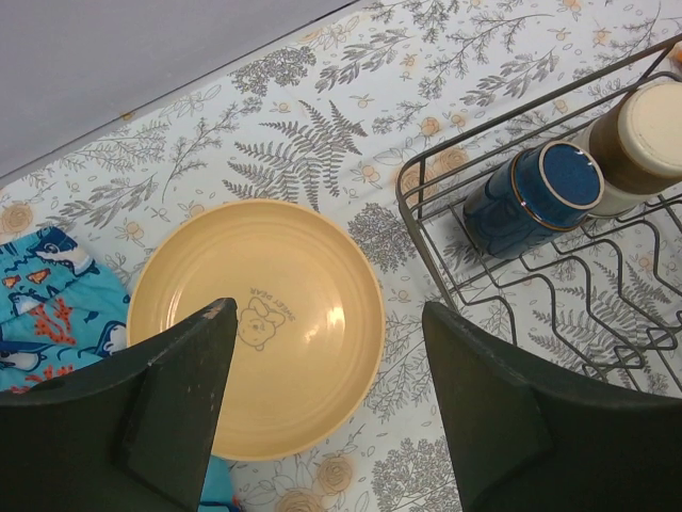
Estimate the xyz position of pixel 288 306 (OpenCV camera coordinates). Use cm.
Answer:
(-3.7, 3.8, 34.5)

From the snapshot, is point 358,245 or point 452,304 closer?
point 452,304

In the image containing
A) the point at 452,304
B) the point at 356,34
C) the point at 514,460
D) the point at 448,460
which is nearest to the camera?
the point at 514,460

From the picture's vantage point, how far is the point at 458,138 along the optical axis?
0.960 ft

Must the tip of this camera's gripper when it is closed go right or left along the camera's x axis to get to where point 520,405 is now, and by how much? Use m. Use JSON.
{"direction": "right", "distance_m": 0.035}

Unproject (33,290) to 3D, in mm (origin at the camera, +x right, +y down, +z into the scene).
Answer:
(-232, 24, 321)

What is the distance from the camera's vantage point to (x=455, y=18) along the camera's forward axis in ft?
1.331

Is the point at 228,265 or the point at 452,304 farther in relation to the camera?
the point at 228,265

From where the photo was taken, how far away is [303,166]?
375mm

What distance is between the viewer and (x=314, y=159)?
0.376 meters

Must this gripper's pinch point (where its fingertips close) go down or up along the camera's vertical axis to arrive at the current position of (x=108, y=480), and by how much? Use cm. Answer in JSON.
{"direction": "down", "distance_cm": 1.8}

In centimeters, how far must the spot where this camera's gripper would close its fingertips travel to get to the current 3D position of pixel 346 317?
19.5

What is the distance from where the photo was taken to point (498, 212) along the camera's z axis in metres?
0.294

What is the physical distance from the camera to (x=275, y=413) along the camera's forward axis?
1.073 ft

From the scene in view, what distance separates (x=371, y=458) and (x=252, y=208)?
22.1cm

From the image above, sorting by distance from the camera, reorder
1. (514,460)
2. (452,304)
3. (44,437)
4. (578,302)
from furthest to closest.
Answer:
(578,302)
(452,304)
(514,460)
(44,437)

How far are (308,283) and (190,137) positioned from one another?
174mm

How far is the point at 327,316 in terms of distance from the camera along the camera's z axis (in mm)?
343

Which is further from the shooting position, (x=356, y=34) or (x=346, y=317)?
(x=356, y=34)

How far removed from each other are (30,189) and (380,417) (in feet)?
1.196

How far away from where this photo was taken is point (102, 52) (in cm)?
32.8

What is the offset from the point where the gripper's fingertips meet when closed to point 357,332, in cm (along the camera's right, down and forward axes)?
(2.1, 4.0, 18.7)

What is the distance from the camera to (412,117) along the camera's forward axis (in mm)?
385

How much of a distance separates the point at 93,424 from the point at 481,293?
0.334m

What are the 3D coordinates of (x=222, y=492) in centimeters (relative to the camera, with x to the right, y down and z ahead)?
(-7.8, 16.5, 29.4)

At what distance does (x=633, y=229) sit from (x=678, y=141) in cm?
12.1

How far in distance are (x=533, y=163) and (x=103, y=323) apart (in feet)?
1.114
